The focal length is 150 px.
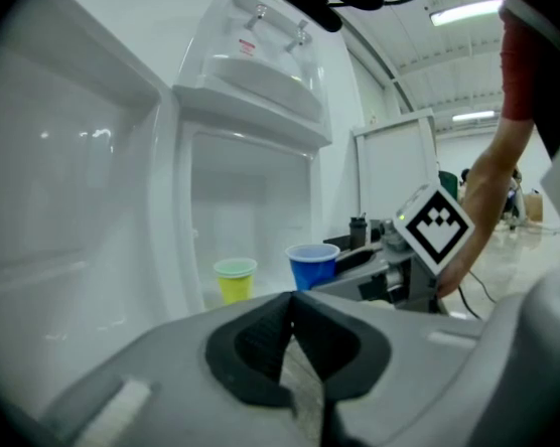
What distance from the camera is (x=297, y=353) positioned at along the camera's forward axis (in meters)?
0.23

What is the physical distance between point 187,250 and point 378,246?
0.26 meters

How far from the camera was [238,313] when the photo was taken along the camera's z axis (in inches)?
2.97

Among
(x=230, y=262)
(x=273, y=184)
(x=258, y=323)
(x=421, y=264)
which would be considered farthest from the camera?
(x=273, y=184)

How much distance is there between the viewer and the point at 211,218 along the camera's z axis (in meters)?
0.35

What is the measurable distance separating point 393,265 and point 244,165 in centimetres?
35.3

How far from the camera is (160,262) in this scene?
0.14 m

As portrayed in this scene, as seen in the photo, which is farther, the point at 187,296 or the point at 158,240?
the point at 187,296

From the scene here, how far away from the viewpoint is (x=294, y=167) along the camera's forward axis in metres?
0.34

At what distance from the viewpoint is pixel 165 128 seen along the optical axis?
133 mm

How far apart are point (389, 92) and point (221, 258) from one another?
347.6 centimetres

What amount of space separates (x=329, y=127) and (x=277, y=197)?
215 mm

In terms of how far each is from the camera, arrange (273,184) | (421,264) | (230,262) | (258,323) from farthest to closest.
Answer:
(273,184)
(230,262)
(421,264)
(258,323)

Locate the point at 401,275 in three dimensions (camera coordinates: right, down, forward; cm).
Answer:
(12.4, 5.5, 12.6)

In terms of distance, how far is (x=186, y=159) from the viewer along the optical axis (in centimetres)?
17.7

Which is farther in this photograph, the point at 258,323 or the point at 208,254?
the point at 208,254

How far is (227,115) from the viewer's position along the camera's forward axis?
0.617 feet

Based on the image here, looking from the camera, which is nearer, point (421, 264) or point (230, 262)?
point (421, 264)

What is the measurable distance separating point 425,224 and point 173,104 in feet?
1.00

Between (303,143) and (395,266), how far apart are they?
0.28 metres

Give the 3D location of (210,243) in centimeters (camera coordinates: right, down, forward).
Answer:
(-16.7, 4.8, 34.5)

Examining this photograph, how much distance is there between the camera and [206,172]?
338mm

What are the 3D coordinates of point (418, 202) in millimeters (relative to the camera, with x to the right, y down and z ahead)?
(129, -18, 110)
